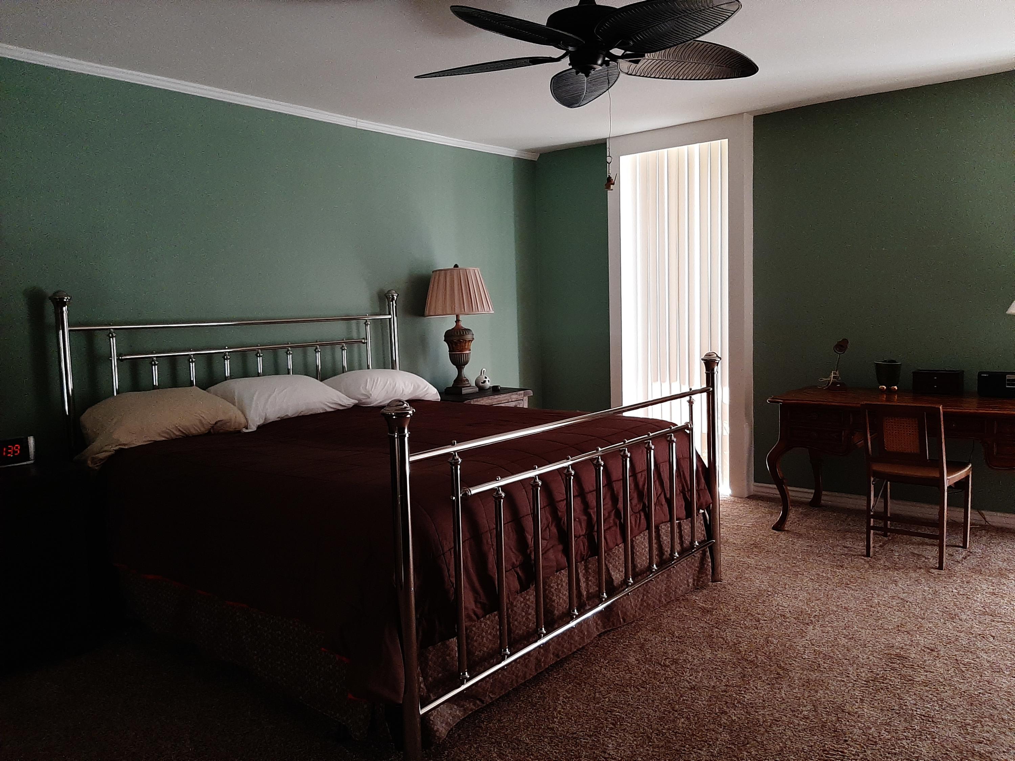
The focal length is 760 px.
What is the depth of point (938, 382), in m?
4.272
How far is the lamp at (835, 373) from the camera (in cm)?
462.9
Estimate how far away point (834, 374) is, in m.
4.559
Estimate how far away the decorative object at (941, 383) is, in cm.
433.9
